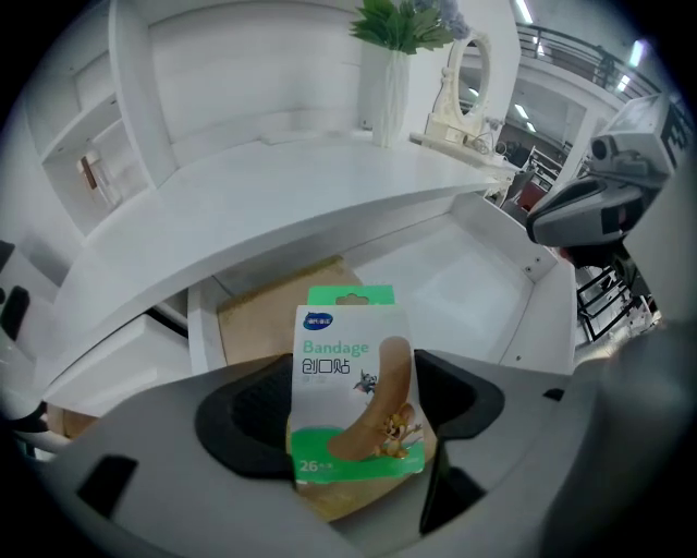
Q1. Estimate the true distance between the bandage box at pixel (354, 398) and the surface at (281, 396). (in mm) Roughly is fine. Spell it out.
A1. forty-two millimetres

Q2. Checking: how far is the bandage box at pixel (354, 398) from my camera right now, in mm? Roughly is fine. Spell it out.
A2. eighty-four millimetres

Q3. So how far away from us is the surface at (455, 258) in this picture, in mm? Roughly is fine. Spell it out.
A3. two hundred eighty-seven millimetres

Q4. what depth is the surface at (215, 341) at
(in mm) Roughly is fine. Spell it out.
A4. one hundred twenty-one millimetres

